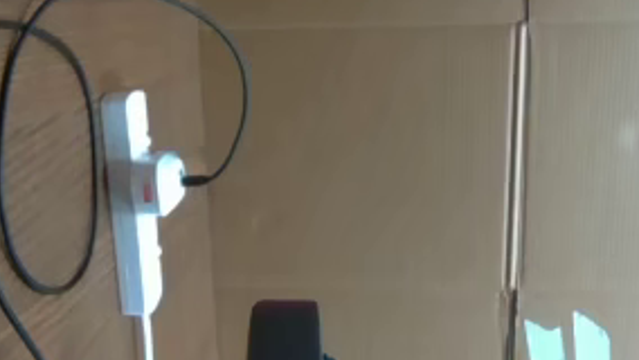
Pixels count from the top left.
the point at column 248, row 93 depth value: 99.9 centimetres.
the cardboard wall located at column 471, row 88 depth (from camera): 98.9 centimetres.
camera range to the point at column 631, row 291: 105.5 centimetres.
